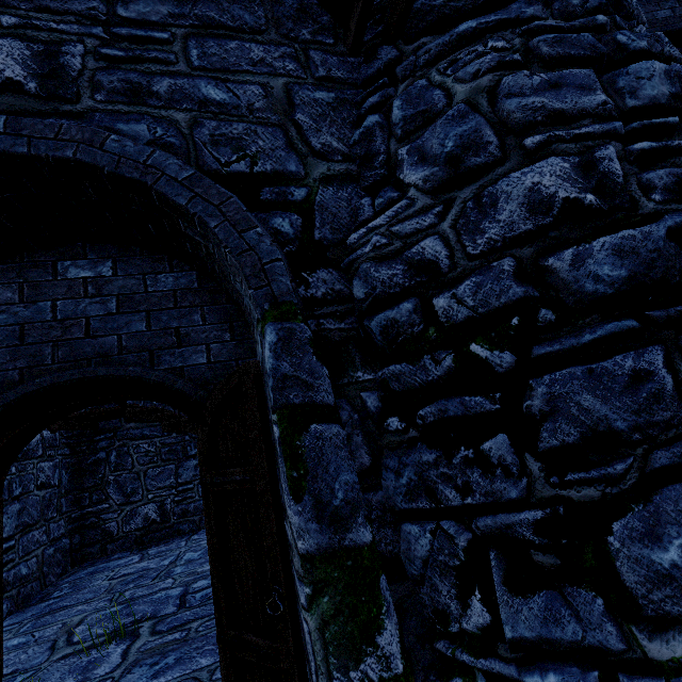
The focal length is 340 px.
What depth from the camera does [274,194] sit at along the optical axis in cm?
261

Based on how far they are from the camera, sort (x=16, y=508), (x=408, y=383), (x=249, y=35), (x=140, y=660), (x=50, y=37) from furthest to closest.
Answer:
(x=16, y=508), (x=140, y=660), (x=249, y=35), (x=50, y=37), (x=408, y=383)

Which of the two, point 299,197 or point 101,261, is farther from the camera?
point 101,261

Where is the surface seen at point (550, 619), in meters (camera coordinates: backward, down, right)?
(-1.72, 1.41, 1.06)

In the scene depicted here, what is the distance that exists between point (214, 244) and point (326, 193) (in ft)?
3.18

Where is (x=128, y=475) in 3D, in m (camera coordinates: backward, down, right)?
(-8.66, 3.43, -5.40)

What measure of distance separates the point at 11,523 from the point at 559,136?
30.6 feet

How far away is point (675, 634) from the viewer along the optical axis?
4.98 feet

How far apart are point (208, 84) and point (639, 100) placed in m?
3.10

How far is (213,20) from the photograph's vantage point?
289 cm

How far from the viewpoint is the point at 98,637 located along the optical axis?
14.5 ft

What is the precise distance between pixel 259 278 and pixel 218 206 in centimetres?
59

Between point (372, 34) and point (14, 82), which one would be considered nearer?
point (14, 82)

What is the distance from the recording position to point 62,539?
24.5ft

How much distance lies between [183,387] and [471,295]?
2.40 meters

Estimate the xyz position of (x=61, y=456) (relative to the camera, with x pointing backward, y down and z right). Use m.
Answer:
(-7.88, 2.67, -6.46)

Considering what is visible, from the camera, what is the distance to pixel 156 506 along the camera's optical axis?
864 cm

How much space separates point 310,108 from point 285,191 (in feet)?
2.90

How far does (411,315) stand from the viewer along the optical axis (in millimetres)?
2285

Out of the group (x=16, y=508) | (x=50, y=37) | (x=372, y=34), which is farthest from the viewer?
(x=16, y=508)

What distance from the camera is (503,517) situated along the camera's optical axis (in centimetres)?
189

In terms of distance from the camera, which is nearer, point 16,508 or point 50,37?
point 50,37

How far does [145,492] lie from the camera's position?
8.66m
